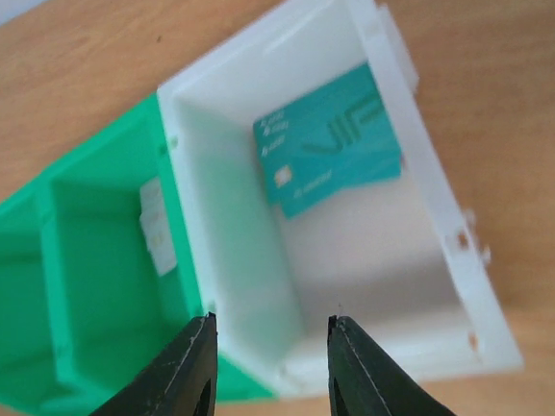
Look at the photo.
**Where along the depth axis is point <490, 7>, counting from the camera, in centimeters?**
approx. 19.9 centimeters

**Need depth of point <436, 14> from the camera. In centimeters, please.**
approx. 21.2 centimeters

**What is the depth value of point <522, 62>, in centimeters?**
approx. 19.0 centimeters

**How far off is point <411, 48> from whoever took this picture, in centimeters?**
approx. 21.8 centimeters

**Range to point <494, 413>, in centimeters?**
approx. 18.8 centimeters

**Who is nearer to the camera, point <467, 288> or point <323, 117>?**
point <467, 288>

